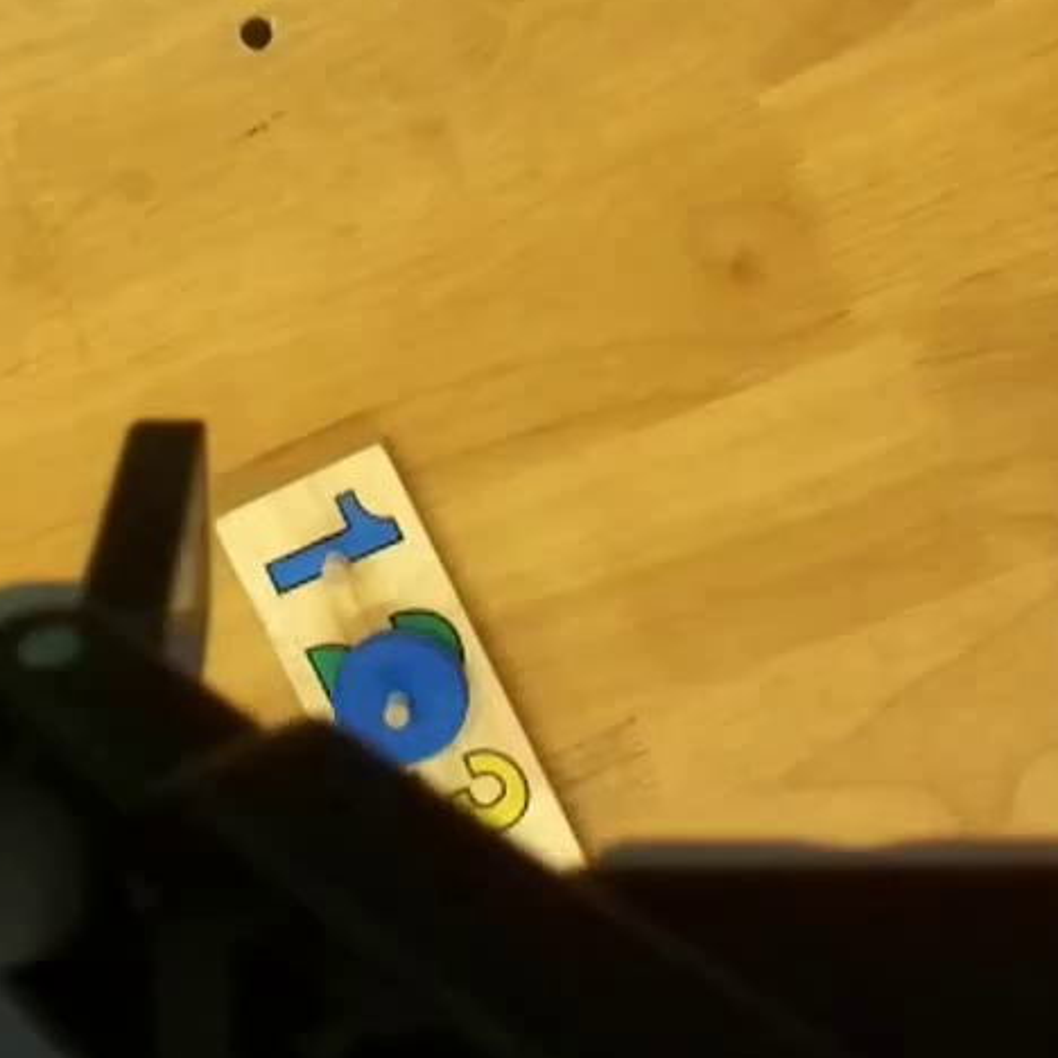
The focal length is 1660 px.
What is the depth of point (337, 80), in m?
0.46
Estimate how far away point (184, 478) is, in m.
0.14
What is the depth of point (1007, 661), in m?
0.47
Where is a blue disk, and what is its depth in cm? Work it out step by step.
Position in the image: (396, 668)
Edges: (349, 655), (457, 733)
Size in pixels = sqrt((457 - 349)^2 + (733 - 655)^2) = 133 px
Real size ≈ 3.7 cm
Distance = focal length * real size / size in pixels = 1660 * 3.7 / 133 = 46.2 cm
